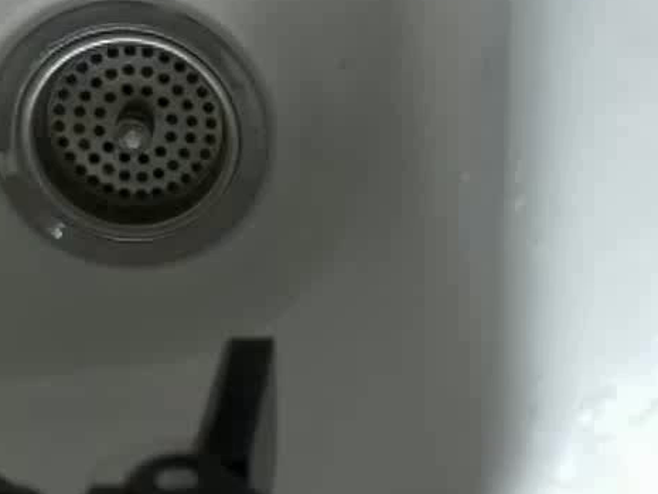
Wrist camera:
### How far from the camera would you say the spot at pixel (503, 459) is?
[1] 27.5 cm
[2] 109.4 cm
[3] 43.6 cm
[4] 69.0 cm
[1]

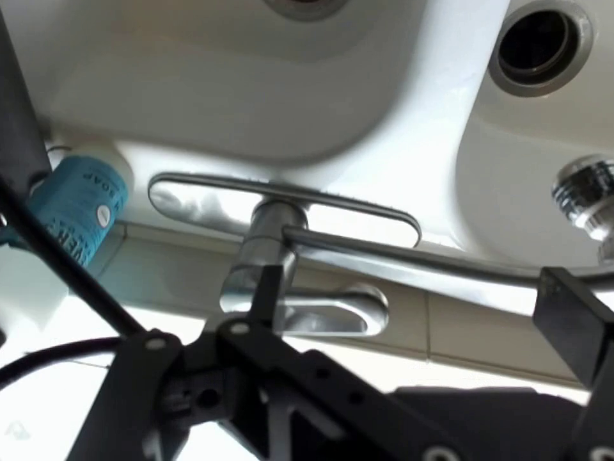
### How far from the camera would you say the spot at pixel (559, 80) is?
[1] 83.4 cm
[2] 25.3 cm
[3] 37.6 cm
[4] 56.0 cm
[4]

